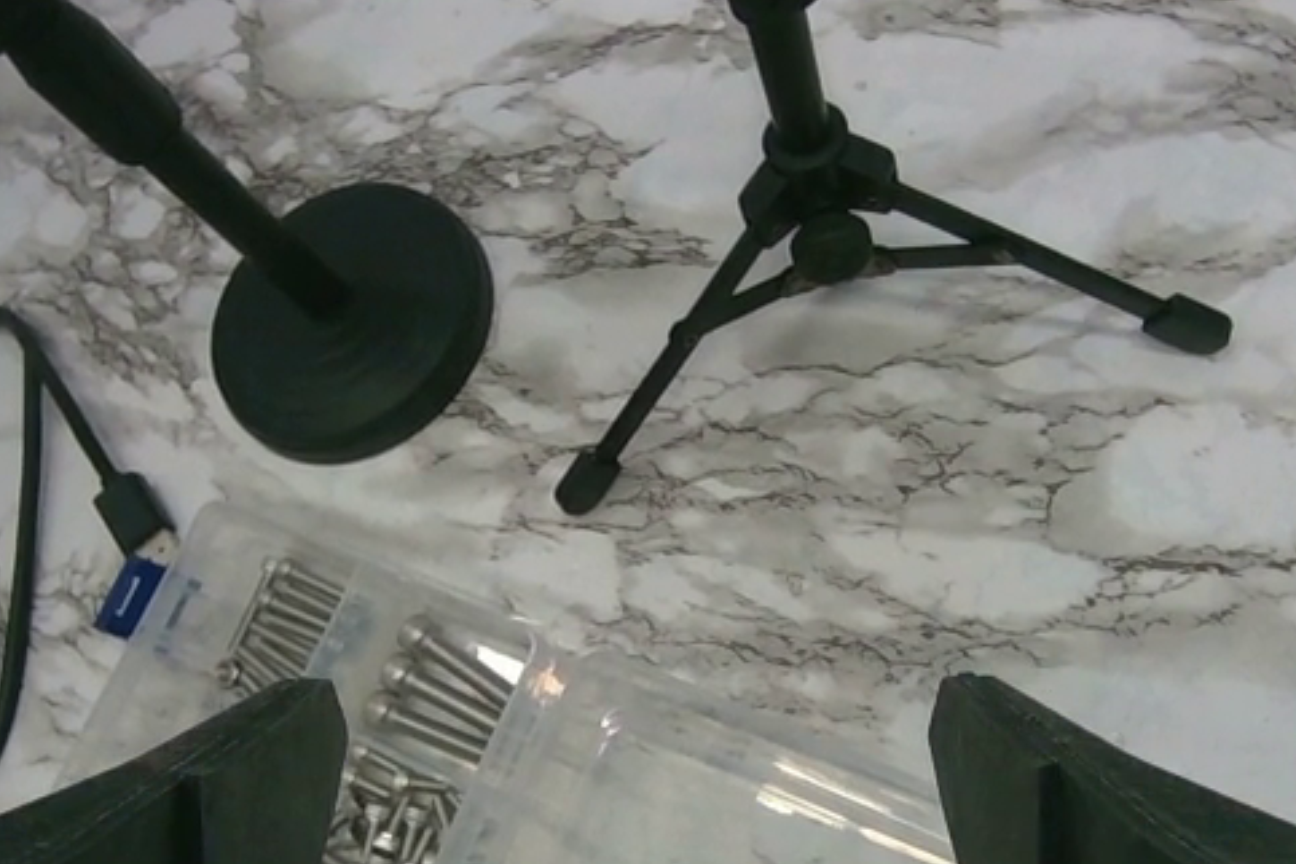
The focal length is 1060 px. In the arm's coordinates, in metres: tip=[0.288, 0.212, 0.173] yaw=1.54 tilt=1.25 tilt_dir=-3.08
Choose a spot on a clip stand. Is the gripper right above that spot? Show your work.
Clip stand: pixel (352, 326)
Going straight down, the gripper lands at: (813, 834)
Gap right in the picture ≈ -0.149 m
Gap up in the picture ≈ 0.179 m
Picture right, in the arm's axes = (cos(yaw), sin(yaw)) = (cos(1.54), sin(1.54)) = (0.031, 1.000)
Picture up, in the arm's axes = (-sin(yaw), cos(yaw)) = (-1.000, 0.031)
Move = gap right · picture right + gap up · picture up = -0.149 · (0.031, 1.000) + 0.179 · (-1.000, 0.031) = (-0.184, -0.143) m
New position = tip + move = (0.288, 0.212) + (-0.184, -0.143) = (0.104, 0.069) m
Length of the move = √((-0.184)² + (-0.143)²) = 0.233 m
Lined up (within 0.02 m)? 0.233 ≥ 0.02, so no
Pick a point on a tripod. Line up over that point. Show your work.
Tripod: pixel (822, 173)
Going straight down, the gripper lands at: (813, 834)
Gap right in the picture ≈ 0.024 m
Gap up in the picture ≈ 0.159 m
Picture right, in the arm's axes = (cos(yaw), sin(yaw)) = (cos(1.54), sin(1.54)) = (0.031, 1.000)
Picture up, in the arm's axes = (-sin(yaw), cos(yaw)) = (-1.000, 0.031)
Move = gap right · picture right + gap up · picture up = 0.024 · (0.031, 1.000) + 0.159 · (-1.000, 0.031) = (-0.158, 0.029) m
New position = tip + move = (0.288, 0.212) + (-0.158, 0.029) = (0.130, 0.241) m
Length of the move = √((-0.158)² + 0.029²) = 0.161 m
Lined up already (within 0.02 m)? 0.161 ≥ 0.02, so no
